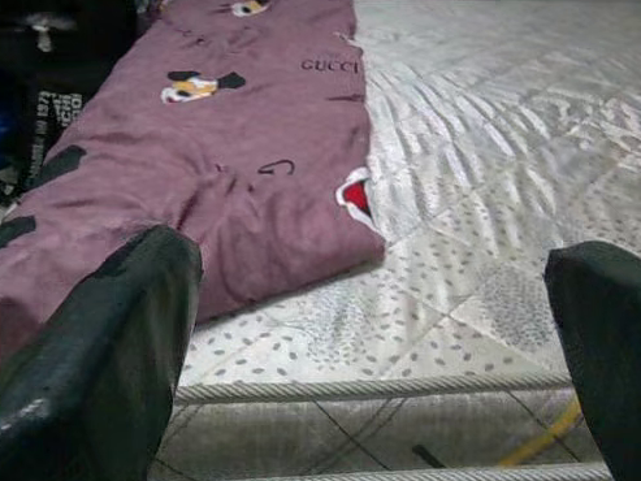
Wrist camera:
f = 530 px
depth of the surface at 161,289
A: 3.1 inches
B: 2.1 inches
C: 4.6 inches
Answer:
A
Of the surface at 345,421 and the surface at 295,74, which lies nearer to the camera?
A: the surface at 295,74
B: the surface at 345,421
Answer:
B
Estimate the extra distance from the camera to the surface at 254,364 compared with the surface at 141,469.
A: 28.5 inches
B: 2.7 inches
C: 5.9 inches
D: 13.0 inches
Answer:
D
Check which of the surface at 385,111 and the surface at 157,187 is farther from the camera.
A: the surface at 157,187
B: the surface at 385,111
Answer:
B
How far from the surface at 385,111 is the surface at 345,421?
A: 13.9 inches
B: 32.4 inches
C: 21.2 inches
Answer:
C
